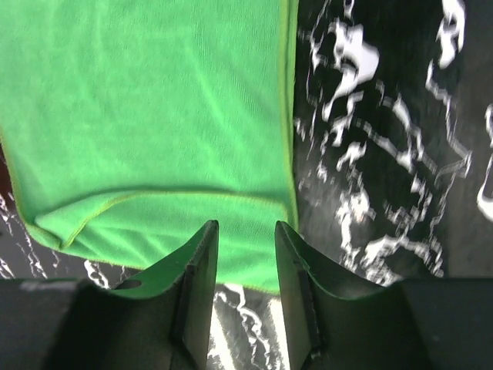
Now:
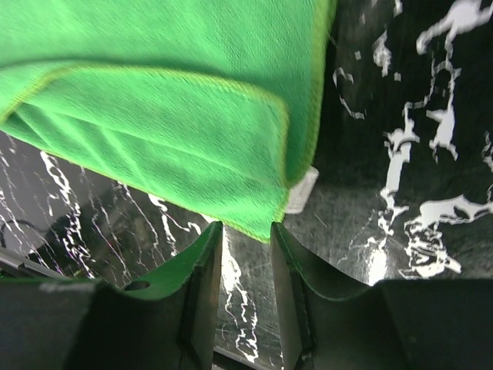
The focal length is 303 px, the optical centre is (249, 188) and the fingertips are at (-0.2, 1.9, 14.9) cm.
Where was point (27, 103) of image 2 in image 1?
[88, 225]
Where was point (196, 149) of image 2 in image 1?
[222, 239]
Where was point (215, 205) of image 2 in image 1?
[237, 274]
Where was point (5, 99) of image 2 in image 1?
[72, 225]
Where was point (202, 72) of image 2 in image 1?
[223, 193]
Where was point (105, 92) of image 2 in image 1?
[155, 209]
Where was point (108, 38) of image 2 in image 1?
[157, 175]
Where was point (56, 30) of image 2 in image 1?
[115, 172]
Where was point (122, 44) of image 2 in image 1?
[165, 178]
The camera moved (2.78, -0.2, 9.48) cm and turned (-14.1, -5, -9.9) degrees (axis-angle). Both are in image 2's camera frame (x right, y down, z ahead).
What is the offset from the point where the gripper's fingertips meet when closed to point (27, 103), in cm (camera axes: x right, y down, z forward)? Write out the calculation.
In image 1: (88, 225)
Lens distortion: small
Without the rotation = (88, 225) rotated by (14.1, 5, 9.9) degrees = (121, 125)
Shift in x = 121 - 27 = 94 px
Pixels from centre = 121 - 249 = -128 px
Depth = (focal length * move right - pixels from centre * move ahead) / shift = (303 * 2.78 - (-128) * 9.48) / 94 = (842.34 - (-1213.44)) / 94 = 2055.78 / 94 = 21.9 cm
Right of the camera: about -16.4 cm
Down from the camera: about -6.2 cm
Offset = (right, down, depth) - fingertips = (-16.4, -6.2, 21.9) - (-0.2, 1.9, 14.9) = (-16.2, -8.1, 7.0) cm
Between the fingers? no
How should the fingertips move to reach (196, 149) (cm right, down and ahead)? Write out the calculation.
In image 1: (222, 239)
Lens distortion: small
Without the rotation = (222, 239) rotated by (14.1, 5, 9.9) degrees = (247, 161)
Shift in x = 247 - 196 = 51 px
Pixels from centre = 247 - 249 = -2 px
Depth = (focal length * move right - pixels from centre * move ahead) / shift = (303 * 2.78 - (-2) * 9.48) / 51 = (842.34 - (-18.96)) / 51 = 861.3 / 51 = 16.9 cm
Right of the camera = (x - centre x) * depth / focal length = (196 - 249) * 16.9 / 303 = -3.0 cm
Down from the camera = (y - centre y) * depth / focal length = (149 - 188) * 16.9 / 303 = -2.2 cm
Offset = (right, down, depth) - fingertips = (-3.0, -2.2, 16.9) - (-0.2, 1.9, 14.9) = (-2.8, -4.1, 2.0) cm
Between the fingers? no
